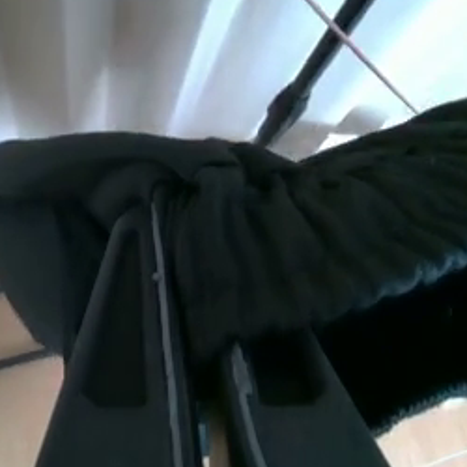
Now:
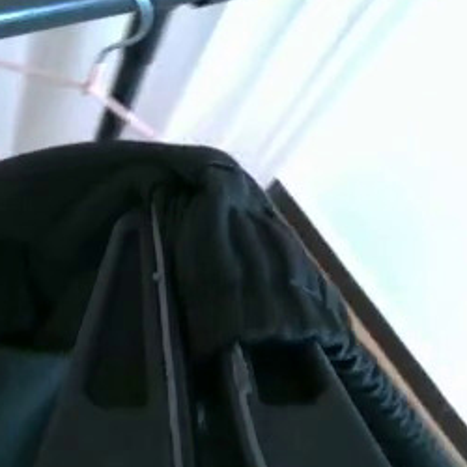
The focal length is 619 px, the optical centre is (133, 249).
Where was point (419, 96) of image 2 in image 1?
out of view
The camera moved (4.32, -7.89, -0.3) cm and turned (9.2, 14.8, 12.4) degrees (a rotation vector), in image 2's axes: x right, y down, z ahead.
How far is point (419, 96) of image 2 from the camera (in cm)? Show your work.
Match in image 1: out of view, so can't triangulate
Depth ≈ 133.9 cm
